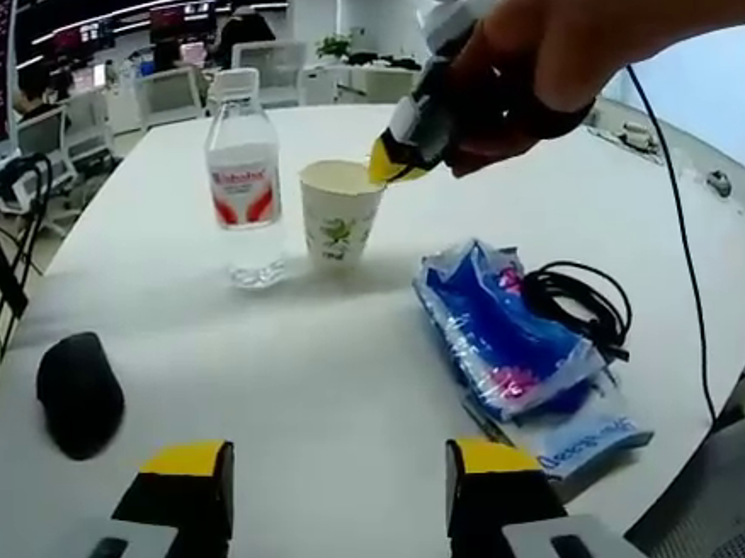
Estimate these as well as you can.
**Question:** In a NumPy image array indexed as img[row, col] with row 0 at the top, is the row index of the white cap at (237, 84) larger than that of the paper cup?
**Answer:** no

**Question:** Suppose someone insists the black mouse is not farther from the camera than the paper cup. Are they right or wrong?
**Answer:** right

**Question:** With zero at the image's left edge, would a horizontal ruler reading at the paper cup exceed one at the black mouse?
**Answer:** yes

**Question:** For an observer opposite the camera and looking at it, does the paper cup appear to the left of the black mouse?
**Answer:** yes

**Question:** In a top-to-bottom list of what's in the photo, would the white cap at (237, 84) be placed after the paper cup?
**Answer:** no

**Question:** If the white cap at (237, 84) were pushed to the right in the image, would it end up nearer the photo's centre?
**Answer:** yes

